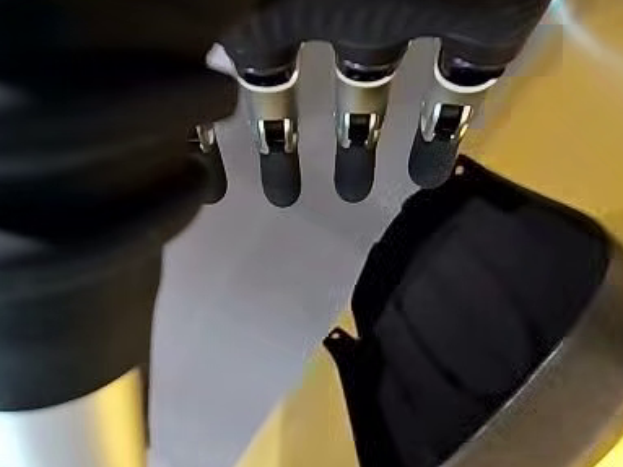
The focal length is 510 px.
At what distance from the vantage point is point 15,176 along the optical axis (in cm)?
5.2

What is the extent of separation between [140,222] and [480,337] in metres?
0.272

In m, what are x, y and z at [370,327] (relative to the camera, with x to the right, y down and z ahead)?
(0.048, 0.077, 0.410)

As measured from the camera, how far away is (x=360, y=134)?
0.587 ft

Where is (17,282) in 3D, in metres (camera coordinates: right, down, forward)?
(-0.032, 0.005, 0.056)

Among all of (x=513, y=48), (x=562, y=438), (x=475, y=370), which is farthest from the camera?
(x=475, y=370)

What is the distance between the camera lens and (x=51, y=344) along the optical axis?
6.3cm

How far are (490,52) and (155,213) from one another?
86mm

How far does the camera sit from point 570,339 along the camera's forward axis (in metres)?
0.172

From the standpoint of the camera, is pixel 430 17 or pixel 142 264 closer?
pixel 142 264

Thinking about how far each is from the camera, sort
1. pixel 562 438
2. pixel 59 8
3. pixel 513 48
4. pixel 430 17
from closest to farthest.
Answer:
pixel 59 8 → pixel 430 17 → pixel 513 48 → pixel 562 438

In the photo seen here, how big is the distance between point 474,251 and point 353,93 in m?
0.224

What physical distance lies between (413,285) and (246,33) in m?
0.353

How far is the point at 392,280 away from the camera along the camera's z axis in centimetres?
44.9

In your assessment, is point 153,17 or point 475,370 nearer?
point 153,17

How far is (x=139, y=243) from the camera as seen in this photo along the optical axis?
0.202 feet

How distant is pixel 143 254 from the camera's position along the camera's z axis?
0.063m

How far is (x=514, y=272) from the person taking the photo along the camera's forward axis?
0.981 ft

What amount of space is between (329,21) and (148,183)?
0.042 meters

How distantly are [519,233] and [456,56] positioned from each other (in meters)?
0.215

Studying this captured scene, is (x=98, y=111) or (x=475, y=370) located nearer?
(x=98, y=111)

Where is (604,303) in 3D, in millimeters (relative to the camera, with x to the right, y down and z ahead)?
(103, 25, 176)

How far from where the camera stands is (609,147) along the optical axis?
0.308m
